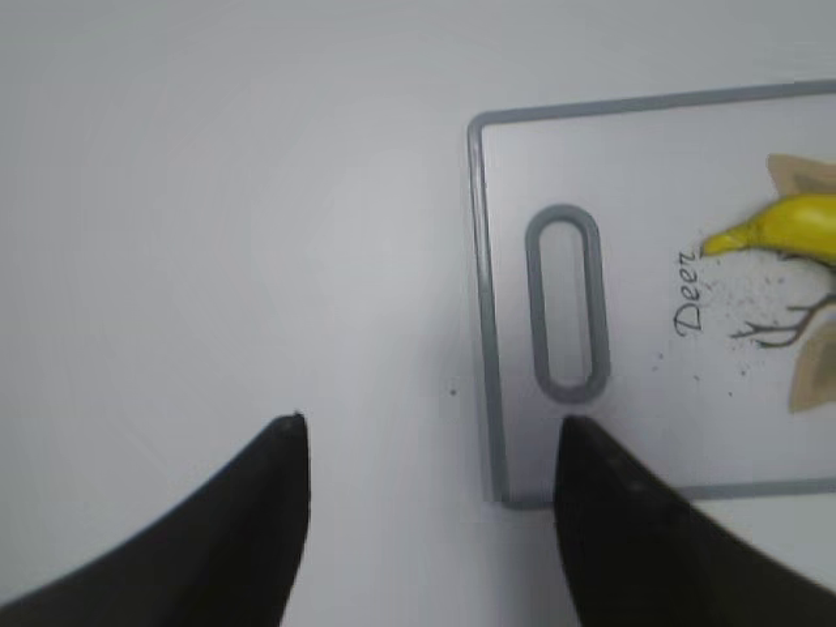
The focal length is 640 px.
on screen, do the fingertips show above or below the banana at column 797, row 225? below
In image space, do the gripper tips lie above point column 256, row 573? yes
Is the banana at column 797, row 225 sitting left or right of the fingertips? right
